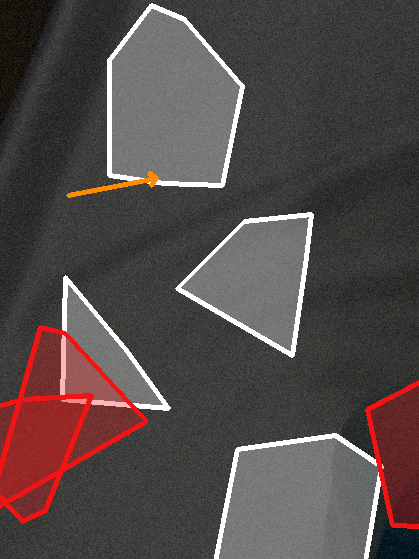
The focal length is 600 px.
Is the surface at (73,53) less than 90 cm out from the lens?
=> yes
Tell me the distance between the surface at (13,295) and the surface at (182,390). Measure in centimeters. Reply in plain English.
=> Going straight from the surface at (13,295) to the surface at (182,390) covers 10.2 cm.
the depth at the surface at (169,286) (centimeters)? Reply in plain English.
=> Seen from the camera, the surface at (169,286) lies at a depth of 32.8 cm.
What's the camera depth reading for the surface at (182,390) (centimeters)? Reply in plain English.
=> The z-distance from the camera to the surface at (182,390) is 30.4 cm.
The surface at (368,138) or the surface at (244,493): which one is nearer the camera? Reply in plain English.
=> From the camera's viewpoint, the closer of the surface at (368,138) and the surface at (244,493) is the surface at (244,493).
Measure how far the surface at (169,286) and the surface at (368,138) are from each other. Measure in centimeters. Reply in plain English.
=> The actual distance between the surface at (169,286) and the surface at (368,138) is close to 15.1 cm.
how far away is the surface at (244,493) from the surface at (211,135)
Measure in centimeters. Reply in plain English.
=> The 3D distance between the surface at (211,135) and the surface at (244,493) comes to 20.5 cm.
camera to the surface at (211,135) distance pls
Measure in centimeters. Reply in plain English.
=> The camera depth at the surface at (211,135) is 36.6 cm.
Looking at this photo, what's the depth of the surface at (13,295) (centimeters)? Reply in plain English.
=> The photo places the surface at (13,295) at a depth of 32.5 cm.
